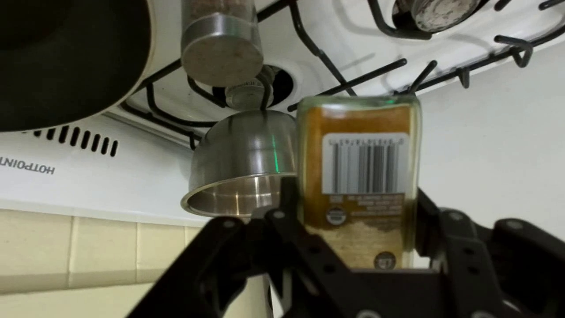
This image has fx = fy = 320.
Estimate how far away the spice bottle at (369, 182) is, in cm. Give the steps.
Real size ≈ 4.8 cm
Opposite edges: (299, 183), (416, 182)
Size in the image = sqrt((416 - 299)^2 + (183 - 182)^2) = 117 px
Distance = focal length * real size / size in the image = 320 * 4.8 / 117 = 13.1 cm
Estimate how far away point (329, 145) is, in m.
0.13
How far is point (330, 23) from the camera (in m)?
0.31
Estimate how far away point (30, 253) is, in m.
0.34
